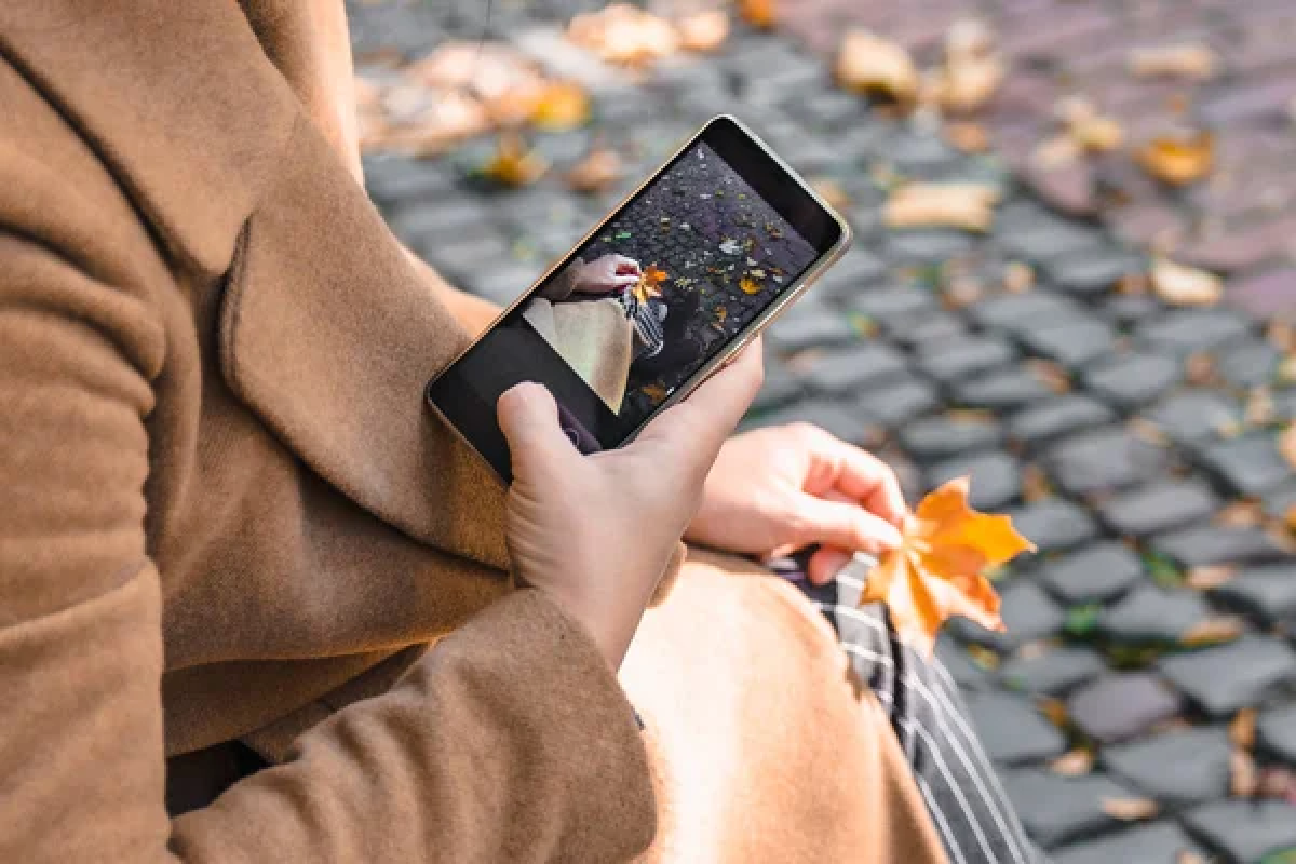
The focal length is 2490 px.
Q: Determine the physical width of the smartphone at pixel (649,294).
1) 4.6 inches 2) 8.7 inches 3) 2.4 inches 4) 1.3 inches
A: 3
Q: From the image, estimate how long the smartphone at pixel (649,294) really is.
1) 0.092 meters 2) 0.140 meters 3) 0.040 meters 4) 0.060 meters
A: 2
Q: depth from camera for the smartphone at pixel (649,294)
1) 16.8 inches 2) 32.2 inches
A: 2
